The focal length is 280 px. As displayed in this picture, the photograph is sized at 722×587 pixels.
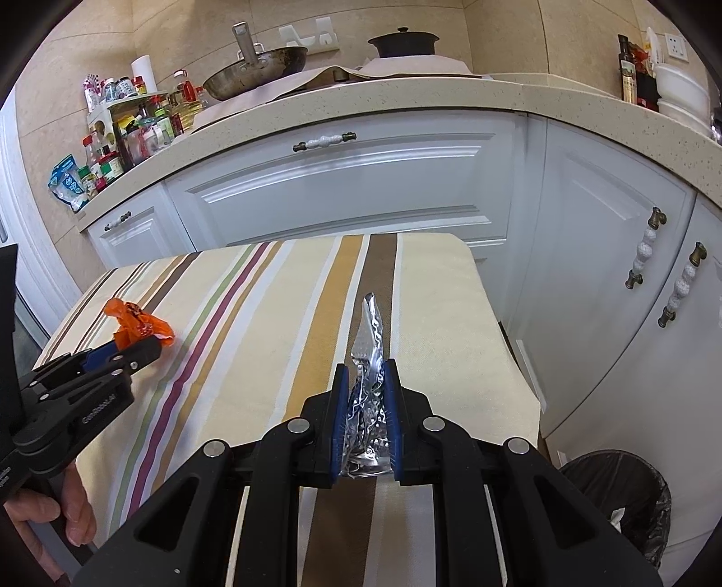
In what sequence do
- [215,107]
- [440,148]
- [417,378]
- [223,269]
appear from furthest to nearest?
[215,107] > [440,148] > [223,269] > [417,378]

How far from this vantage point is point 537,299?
55.8cm

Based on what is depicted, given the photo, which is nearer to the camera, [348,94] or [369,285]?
[369,285]

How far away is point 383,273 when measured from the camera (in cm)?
24.6

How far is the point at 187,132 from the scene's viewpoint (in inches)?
18.66

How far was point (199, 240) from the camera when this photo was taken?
587mm

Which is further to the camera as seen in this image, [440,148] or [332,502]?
[440,148]

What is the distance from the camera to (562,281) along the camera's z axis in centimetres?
44.1

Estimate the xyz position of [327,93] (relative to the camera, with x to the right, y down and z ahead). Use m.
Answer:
(-0.064, -0.364, 0.376)

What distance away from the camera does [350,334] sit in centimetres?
19.8

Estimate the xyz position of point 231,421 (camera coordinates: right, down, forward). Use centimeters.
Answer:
(-8.7, 7.7, 15.5)

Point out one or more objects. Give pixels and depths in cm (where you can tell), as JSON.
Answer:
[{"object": "black-lined trash bin", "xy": [632, 496]}, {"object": "crinkled silver foil wrapper", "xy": [370, 325], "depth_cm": 12.3}]

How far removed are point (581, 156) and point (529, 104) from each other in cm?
15.8

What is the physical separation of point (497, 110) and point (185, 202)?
2.297 ft

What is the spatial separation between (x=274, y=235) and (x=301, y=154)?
19.6cm

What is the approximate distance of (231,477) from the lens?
61mm

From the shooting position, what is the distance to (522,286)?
635mm

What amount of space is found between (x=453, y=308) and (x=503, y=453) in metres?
0.147
